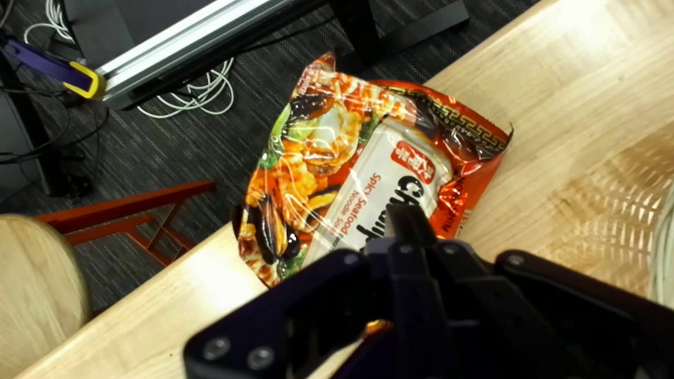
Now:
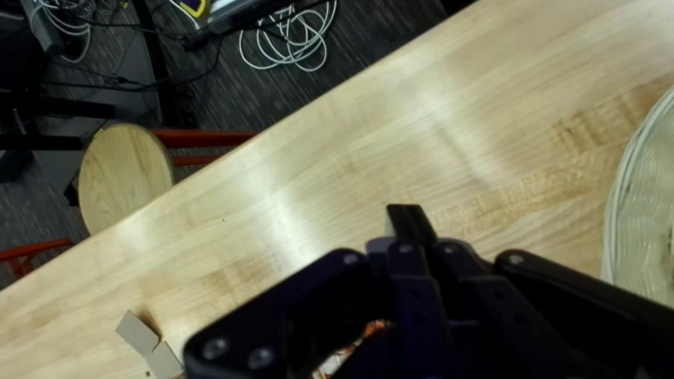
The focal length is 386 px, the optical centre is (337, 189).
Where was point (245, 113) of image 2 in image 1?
[151, 168]
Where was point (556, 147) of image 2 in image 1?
[556, 220]
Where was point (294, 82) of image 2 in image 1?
[202, 128]
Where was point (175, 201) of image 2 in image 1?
[98, 340]
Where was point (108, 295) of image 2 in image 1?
out of view
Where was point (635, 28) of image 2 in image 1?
[612, 91]
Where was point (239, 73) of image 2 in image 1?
[137, 125]
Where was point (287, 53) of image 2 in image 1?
[190, 99]
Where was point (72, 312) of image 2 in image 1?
out of view
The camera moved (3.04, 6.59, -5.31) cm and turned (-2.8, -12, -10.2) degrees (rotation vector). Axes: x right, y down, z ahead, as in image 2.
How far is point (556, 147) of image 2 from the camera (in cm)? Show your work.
Same point in image 1: (556, 220)
Lens distortion: small
With the camera's turn undone = (556, 220) rotated by (2.8, 12, 10.2) degrees = (668, 257)
Shift in x = 668 - 556 = 112 px
Pixels from centre = 668 - 337 = 331 px
Depth = (focal length · move right - pixels from centre · move ahead) / shift = (386 · 3.04 - 331 · (-5.31)) / 112 = (1173.44 - (-1757.61)) / 112 = 2931.05 / 112 = 26.2 cm
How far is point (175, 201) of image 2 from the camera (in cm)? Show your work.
Same point in image 1: (98, 340)
Lens distortion: small
With the camera's turn undone = (98, 340) rotated by (2.8, 12, 10.2) degrees = (183, 272)
Shift in y = 272 - 201 = 71 px
Pixels from centre = 272 - 189 = 83 px
Depth = (focal length · move down - pixels from centre · move ahead) / shift = (386 · 6.59 - 83 · (-5.31)) / 71 = (2543.74 - (-440.73)) / 71 = 2984.47 / 71 = 42.0 cm
